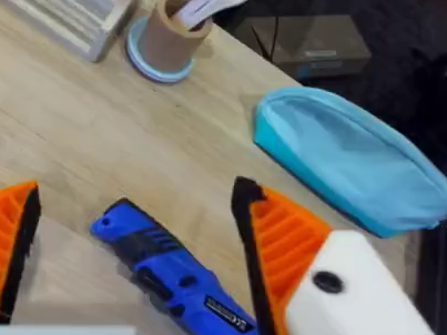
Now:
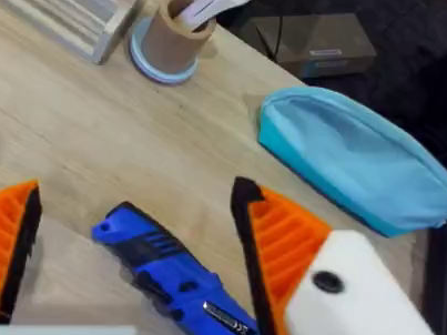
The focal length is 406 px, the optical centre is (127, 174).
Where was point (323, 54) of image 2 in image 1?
[318, 55]
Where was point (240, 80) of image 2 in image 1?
[236, 80]
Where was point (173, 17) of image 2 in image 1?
[170, 16]
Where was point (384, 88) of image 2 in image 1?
[378, 89]
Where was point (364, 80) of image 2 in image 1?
[358, 81]
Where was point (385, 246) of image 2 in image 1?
[382, 247]
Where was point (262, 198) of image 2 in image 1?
[263, 197]
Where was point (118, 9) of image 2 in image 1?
[115, 7]
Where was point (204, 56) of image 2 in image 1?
[201, 55]
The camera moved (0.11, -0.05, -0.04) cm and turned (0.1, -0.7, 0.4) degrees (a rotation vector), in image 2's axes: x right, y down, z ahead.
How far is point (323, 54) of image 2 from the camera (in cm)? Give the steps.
In image 1: (318, 55)
Lens distortion: small
Corrected for the turn = (318, 55) rotated by (-0.1, 0.7, -0.4) degrees = (323, 54)
Disparity in x = 323 - 323 = 0 px, too small to triangulate
Depth by eye ~ 177.2 cm
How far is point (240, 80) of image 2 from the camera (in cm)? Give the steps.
In image 1: (236, 80)
Lens distortion: small
Corrected for the turn = (236, 80) rotated by (-0.1, 0.7, -0.4) degrees = (241, 80)
Disparity in x = 241 - 240 = 1 px, too small to triangulate
Depth by eye ~ 47.8 cm
